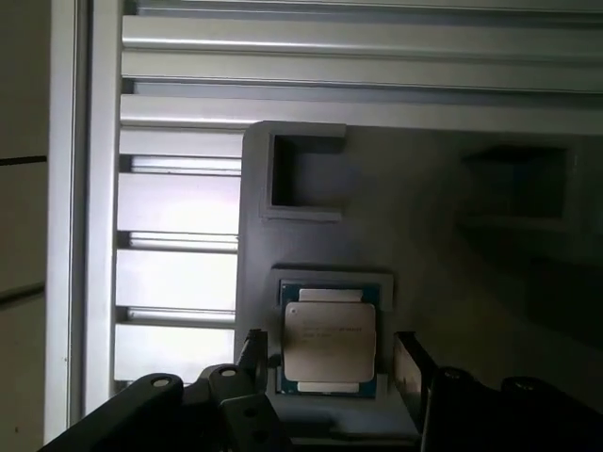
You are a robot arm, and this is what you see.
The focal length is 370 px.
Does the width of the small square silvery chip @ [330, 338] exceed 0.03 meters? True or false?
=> true
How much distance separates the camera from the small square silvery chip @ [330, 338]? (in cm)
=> Roughly 17.1 centimeters from the viewpoint.
